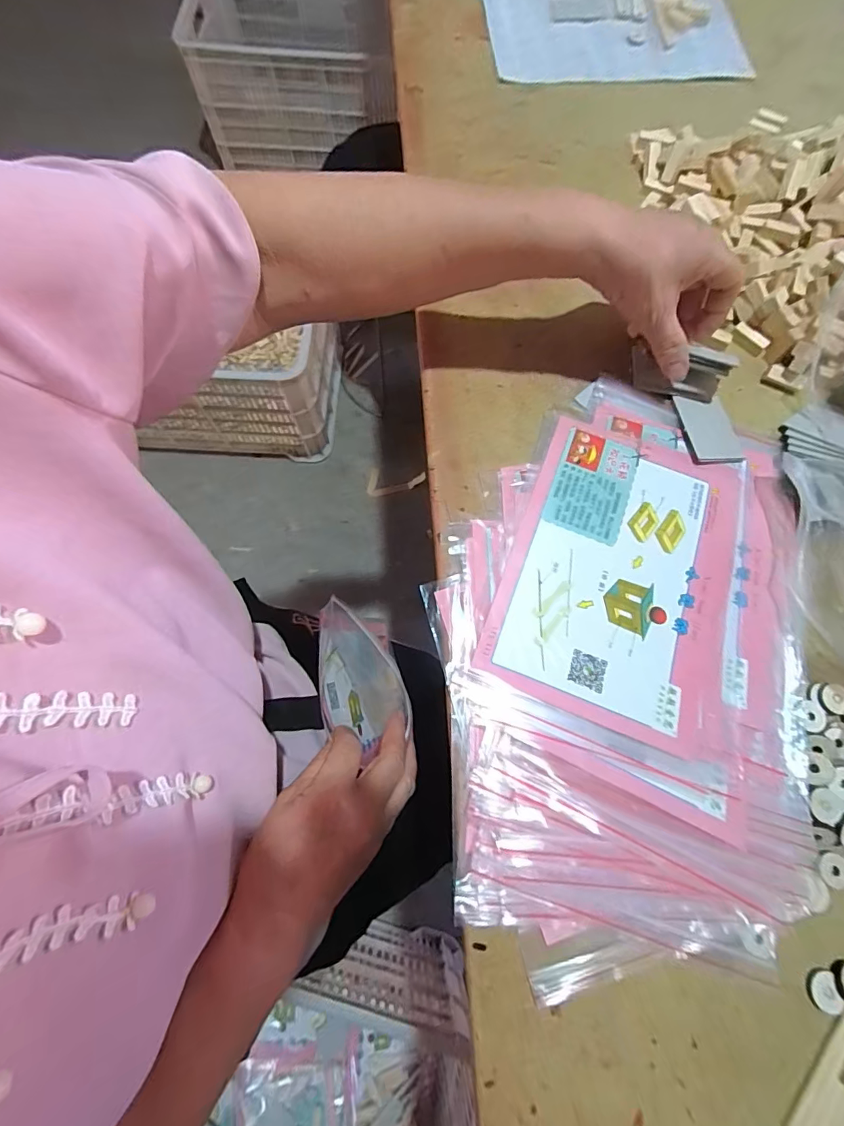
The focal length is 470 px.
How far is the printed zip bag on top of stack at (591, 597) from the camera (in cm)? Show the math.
Edge pixels: (686, 454), (591, 742)
Physical size: about 21.0 cm
Apparent size = sqrt((686 - 591)^2 + (742 - 454)^2) = 303 px
Depth = focal length * physical size / apparent size = 470 * 21.0 / 303 = 32.6 cm
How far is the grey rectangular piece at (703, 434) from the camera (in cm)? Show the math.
Edge pixels: (673, 397), (743, 459)
Physical size: about 7.5 cm
Apparent size = sqrt((743 - 673)^2 + (459 - 397)^2) = 94 px
Depth = focal length * physical size / apparent size = 470 * 7.5 / 94 = 37.5 cm
